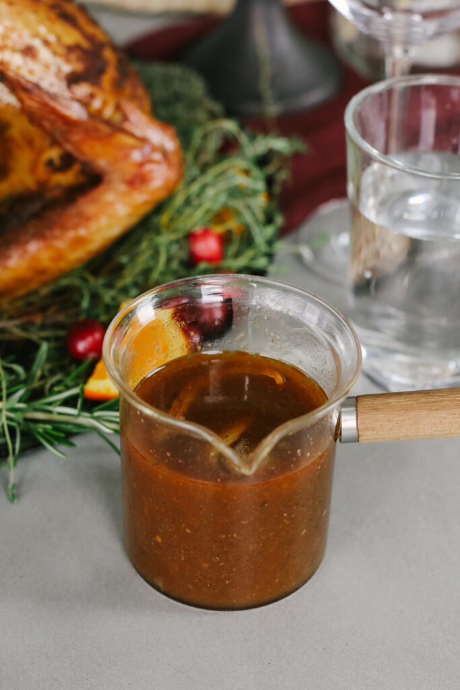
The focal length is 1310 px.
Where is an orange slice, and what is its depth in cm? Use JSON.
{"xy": [146, 353], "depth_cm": 45.2}
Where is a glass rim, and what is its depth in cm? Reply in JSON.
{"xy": [192, 424], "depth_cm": 40.0}
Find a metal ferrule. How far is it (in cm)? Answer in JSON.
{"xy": [348, 421], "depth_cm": 43.6}
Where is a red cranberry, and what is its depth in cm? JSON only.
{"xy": [85, 339], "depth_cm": 54.3}
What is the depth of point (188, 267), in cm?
62.9
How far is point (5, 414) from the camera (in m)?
0.488
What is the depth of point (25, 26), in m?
0.539
